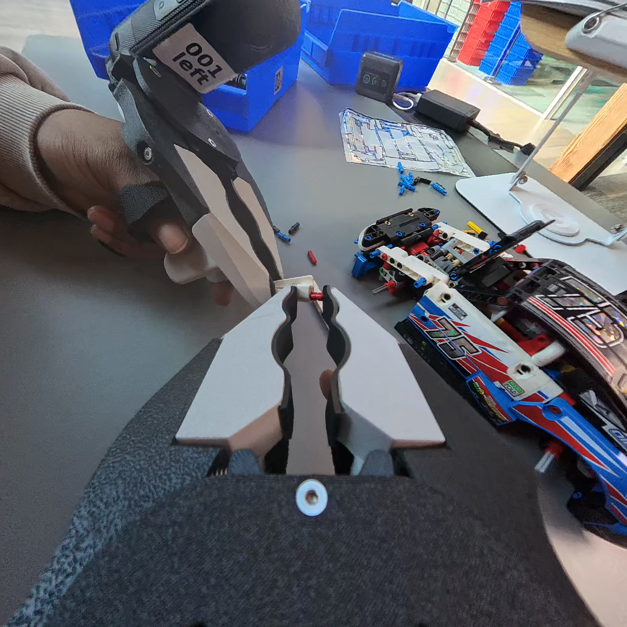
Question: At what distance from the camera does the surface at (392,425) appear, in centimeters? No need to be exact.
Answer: 7 cm

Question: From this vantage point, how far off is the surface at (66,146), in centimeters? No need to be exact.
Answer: 15 cm

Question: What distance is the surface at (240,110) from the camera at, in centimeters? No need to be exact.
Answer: 34 cm

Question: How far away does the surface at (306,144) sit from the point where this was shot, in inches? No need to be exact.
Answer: 15 in

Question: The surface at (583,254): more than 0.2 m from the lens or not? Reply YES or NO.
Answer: YES

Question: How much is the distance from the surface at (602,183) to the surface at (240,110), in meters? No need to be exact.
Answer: 3.15 m

